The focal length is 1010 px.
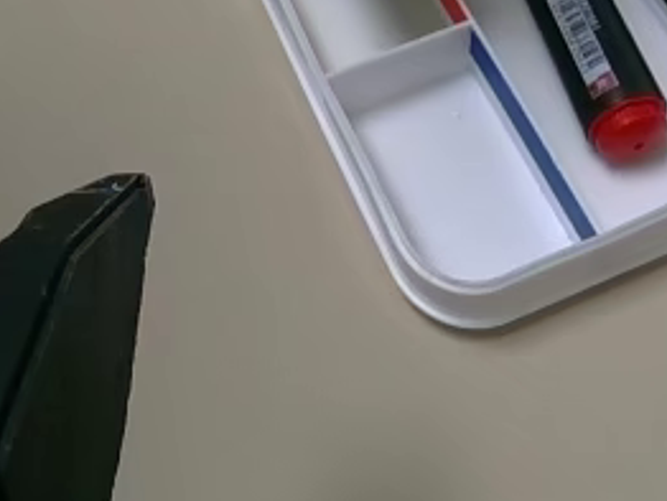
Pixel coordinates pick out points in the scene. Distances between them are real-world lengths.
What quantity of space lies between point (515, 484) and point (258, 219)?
7.8 cm

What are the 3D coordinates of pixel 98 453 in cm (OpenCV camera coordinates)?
(-2.4, 2.0, 10.5)

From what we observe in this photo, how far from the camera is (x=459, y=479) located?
0.193 metres

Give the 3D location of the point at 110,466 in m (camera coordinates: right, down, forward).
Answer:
(-0.023, 0.023, 0.110)

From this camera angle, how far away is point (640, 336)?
0.201 metres

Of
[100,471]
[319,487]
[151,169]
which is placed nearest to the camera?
[100,471]

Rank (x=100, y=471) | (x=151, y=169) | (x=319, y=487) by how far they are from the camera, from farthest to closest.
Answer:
(x=151, y=169)
(x=319, y=487)
(x=100, y=471)

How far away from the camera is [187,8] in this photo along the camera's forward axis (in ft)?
0.828

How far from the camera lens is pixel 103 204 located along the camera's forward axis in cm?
11.2

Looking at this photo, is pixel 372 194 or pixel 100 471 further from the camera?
pixel 372 194

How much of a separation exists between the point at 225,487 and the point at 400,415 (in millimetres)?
36

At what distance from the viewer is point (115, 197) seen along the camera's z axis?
0.116m

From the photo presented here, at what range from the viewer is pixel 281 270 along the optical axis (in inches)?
8.50

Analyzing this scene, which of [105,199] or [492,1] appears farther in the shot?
[492,1]

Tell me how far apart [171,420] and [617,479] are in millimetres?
86

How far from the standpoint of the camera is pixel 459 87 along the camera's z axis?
0.746 feet

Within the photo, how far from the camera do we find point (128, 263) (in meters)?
0.118

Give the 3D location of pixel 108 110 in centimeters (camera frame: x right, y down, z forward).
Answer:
(-5.4, -3.4, 24.0)

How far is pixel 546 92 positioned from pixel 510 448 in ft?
0.263

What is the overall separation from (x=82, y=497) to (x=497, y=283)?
113 mm

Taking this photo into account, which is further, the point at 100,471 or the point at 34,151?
the point at 34,151

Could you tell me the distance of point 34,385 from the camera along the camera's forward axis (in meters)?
0.087

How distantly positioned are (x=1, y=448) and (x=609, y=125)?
15.7 centimetres
